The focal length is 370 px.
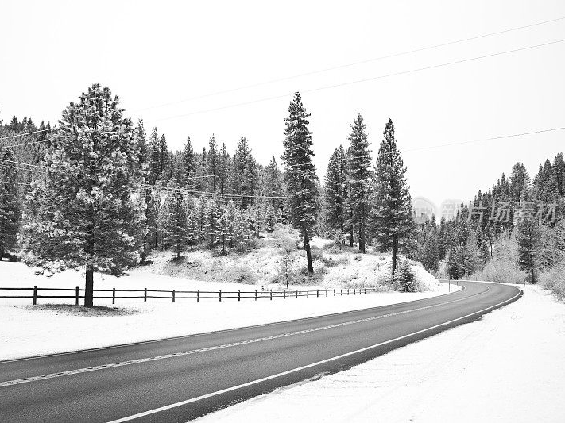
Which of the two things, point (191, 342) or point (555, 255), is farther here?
point (555, 255)

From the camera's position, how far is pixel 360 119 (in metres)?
54.8

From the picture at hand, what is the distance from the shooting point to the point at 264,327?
17683 mm

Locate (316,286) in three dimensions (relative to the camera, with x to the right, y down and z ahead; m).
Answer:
(4.18, 9.17, 45.14)

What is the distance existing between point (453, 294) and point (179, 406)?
42.2 meters

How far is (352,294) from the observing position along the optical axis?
128 feet

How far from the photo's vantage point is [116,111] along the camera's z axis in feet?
71.5

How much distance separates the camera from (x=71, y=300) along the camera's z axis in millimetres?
27775

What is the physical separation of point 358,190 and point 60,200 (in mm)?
42479

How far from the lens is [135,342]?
1345 cm

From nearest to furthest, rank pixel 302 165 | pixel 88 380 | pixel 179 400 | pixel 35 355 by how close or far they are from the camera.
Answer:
pixel 179 400, pixel 88 380, pixel 35 355, pixel 302 165

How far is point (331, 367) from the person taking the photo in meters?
9.67

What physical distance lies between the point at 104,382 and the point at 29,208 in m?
16.5

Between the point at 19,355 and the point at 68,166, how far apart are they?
11.8m

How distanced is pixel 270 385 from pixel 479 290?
50519 mm

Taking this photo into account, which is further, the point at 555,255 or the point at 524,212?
the point at 524,212

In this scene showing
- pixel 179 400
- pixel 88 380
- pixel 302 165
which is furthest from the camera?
pixel 302 165

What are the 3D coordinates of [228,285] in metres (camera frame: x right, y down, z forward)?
(-8.11, 11.08, 54.69)

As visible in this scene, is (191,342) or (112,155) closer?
(191,342)

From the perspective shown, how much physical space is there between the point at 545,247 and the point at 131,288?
67101mm

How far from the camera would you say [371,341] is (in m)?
13.4

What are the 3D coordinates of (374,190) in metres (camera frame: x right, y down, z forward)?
(12.14, -2.83, 48.78)

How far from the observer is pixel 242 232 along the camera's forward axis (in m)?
78.8
